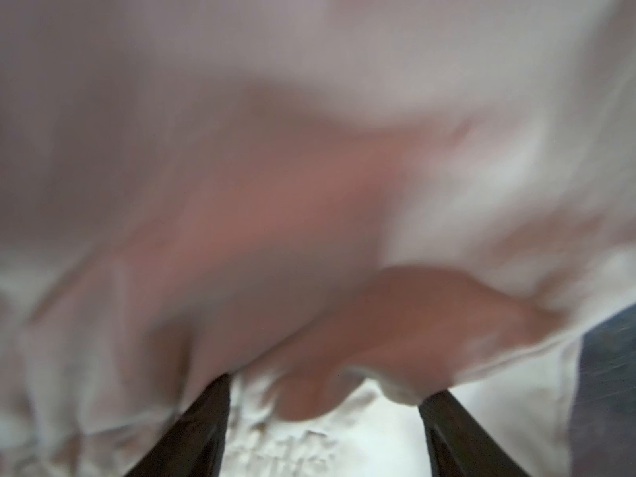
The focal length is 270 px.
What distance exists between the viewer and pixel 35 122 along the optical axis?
8.8 cm

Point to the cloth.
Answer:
(317, 215)

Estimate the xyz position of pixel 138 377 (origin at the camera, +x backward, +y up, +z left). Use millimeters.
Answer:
(-106, -51, 70)

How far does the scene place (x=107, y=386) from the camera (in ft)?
0.343

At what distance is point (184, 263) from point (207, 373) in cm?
4.5

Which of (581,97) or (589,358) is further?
(589,358)

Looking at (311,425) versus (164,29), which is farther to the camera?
(311,425)

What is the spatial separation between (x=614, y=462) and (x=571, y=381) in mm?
84

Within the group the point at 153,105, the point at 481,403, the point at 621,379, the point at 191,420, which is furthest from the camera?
the point at 621,379

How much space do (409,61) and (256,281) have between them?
0.328 ft

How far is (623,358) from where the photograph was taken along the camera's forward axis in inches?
6.71

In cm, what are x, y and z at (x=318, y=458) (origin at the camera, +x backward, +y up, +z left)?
(-12.9, -9.8, 0.0)

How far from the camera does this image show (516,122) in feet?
0.339

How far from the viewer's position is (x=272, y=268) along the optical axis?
113 mm

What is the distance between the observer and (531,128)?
10.5 centimetres

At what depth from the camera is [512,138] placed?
10.4 centimetres

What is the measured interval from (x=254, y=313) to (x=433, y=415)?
74 mm

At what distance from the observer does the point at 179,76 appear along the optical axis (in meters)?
0.094
